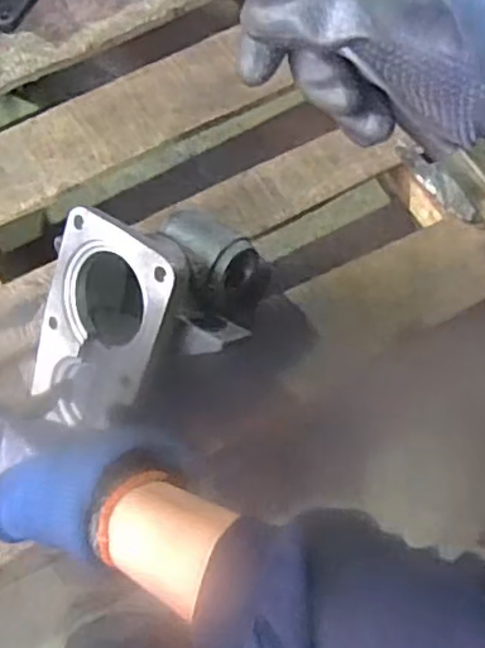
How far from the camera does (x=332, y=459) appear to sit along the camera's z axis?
0.731m

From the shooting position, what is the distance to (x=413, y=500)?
0.726 m

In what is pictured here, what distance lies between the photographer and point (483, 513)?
711 millimetres

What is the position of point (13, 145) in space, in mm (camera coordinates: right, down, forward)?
(-225, -176, 684)

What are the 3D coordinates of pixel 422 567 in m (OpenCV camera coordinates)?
(0.072, 0.100, 0.324)

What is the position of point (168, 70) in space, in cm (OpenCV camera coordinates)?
(-7.8, -26.5, 74.2)

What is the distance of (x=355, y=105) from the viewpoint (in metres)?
0.345

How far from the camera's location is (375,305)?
0.660 meters

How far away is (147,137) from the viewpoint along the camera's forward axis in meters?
0.702

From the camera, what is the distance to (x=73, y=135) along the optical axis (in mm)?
695

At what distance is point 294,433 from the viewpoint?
0.727 metres

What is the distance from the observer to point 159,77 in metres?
0.738

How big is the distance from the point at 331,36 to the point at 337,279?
1.140ft
